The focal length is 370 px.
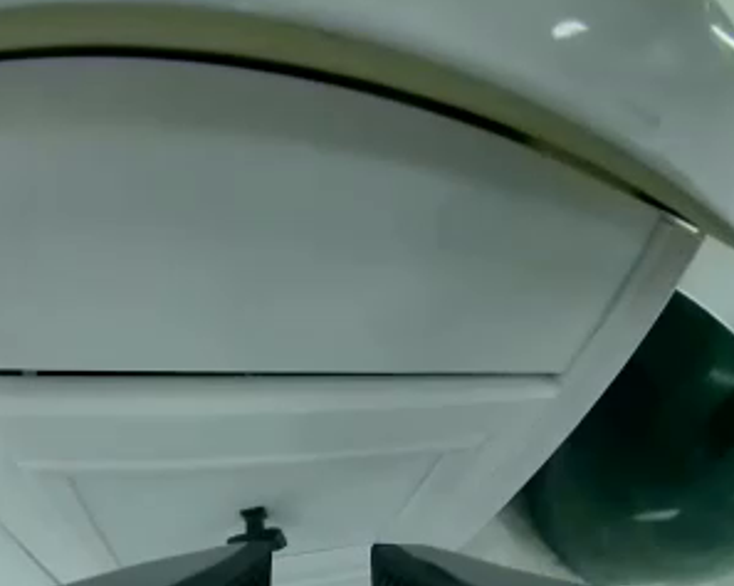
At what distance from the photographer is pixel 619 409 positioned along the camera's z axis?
1.796 ft

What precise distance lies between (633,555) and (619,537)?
71 millimetres

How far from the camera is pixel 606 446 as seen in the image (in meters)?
0.593

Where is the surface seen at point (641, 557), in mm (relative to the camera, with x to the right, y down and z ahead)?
(640, 550, 617)

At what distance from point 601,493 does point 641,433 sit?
0.213 m

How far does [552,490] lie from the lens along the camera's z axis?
2.406ft

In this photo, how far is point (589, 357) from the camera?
0.187 m

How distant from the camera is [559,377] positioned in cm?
19.2

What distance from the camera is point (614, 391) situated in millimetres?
554

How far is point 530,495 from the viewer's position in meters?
0.801

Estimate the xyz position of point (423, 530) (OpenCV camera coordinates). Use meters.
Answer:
(0.046, 0.172, 0.239)

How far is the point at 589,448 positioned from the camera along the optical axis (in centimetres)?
62.5
